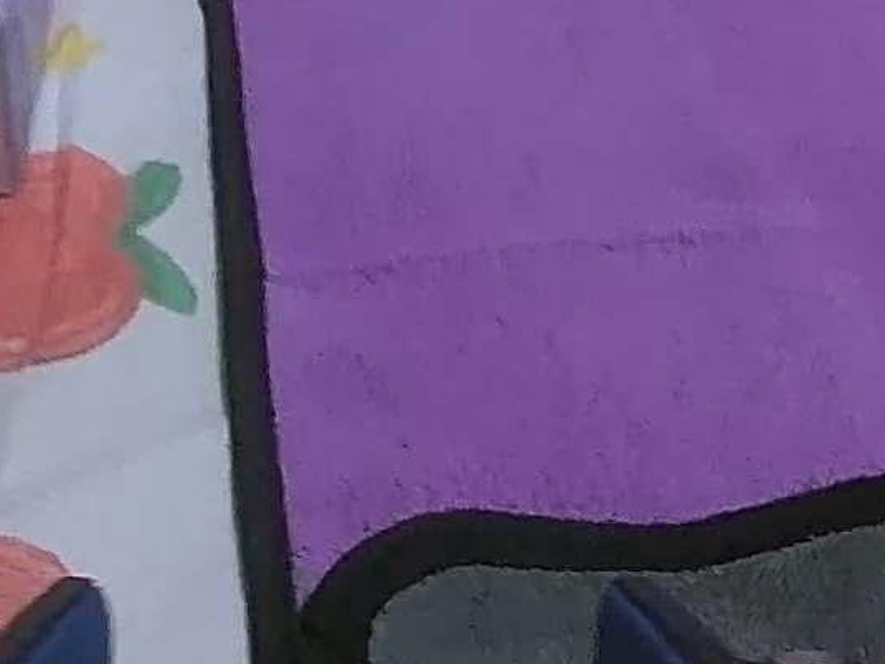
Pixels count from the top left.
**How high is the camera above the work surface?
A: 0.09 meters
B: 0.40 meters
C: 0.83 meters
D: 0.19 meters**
D

